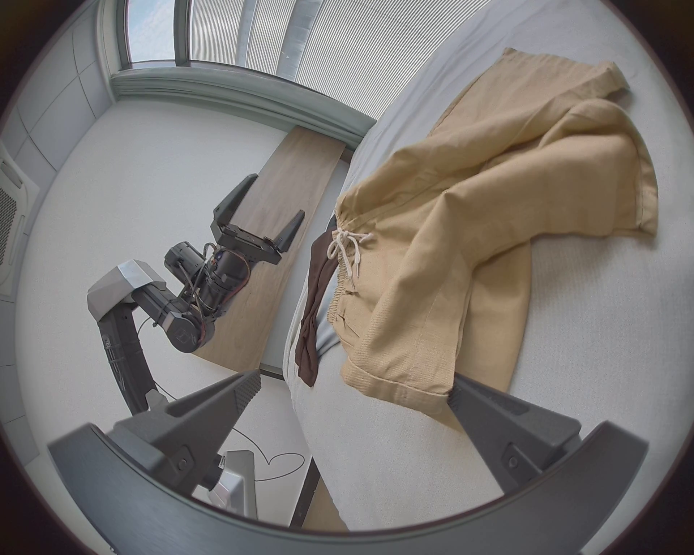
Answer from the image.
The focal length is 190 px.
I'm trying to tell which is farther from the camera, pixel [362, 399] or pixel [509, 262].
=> Pixel [362, 399].
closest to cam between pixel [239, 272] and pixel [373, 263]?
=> Pixel [239, 272].
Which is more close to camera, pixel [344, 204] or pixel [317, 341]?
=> Pixel [344, 204].
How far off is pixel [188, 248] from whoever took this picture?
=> 0.232 meters.
